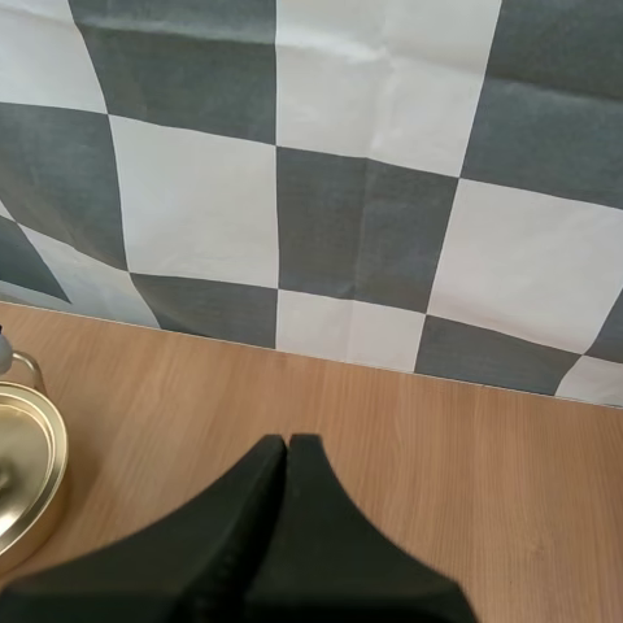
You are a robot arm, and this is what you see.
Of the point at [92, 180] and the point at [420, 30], the point at [92, 180] is lower.
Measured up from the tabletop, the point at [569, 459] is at 0.0 cm.
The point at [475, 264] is 15.3 cm above the tabletop.
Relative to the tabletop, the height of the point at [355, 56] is 30.7 cm.
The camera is 47.0 cm above the tabletop.
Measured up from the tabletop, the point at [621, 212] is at 23.3 cm.
